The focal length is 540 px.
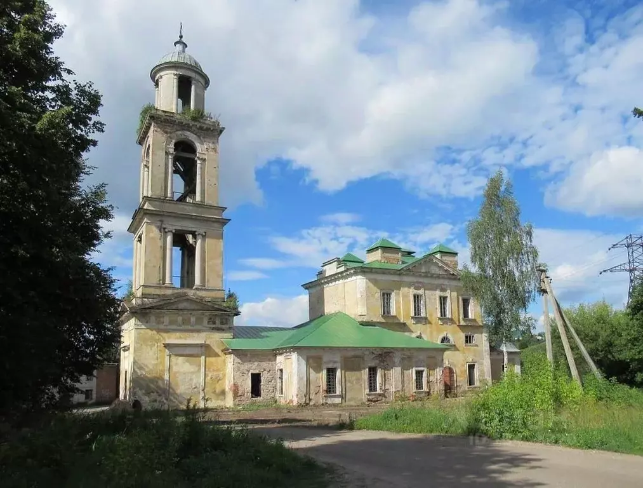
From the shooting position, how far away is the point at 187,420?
1056 centimetres

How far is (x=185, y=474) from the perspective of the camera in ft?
27.7

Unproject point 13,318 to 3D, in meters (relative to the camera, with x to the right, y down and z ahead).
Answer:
(-5.51, 1.32, 9.61)

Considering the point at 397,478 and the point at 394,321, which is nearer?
the point at 397,478

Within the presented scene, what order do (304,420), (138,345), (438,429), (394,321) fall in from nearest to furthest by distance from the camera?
1. (438,429)
2. (304,420)
3. (138,345)
4. (394,321)

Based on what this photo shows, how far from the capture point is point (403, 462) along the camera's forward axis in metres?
10.3

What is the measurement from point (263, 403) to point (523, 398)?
1804 centimetres

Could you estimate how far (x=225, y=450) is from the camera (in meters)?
9.88

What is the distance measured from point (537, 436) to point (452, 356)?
87.4ft

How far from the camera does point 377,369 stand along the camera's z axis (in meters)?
30.5

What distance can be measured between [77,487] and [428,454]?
6838mm

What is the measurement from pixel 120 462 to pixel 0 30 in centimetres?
837

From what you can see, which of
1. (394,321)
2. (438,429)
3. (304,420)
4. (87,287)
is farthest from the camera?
(394,321)

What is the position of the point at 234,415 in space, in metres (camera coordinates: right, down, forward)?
(-3.86, 7.62, 23.86)

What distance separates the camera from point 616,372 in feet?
94.9

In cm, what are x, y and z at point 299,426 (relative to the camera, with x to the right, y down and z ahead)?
(-74, 626, 1844)

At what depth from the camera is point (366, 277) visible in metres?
36.0

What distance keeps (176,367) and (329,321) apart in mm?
9549

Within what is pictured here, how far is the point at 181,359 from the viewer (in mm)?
28000

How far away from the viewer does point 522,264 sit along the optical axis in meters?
32.5

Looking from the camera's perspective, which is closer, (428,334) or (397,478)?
(397,478)

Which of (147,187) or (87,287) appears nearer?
(87,287)

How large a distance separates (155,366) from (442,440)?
18.2 metres
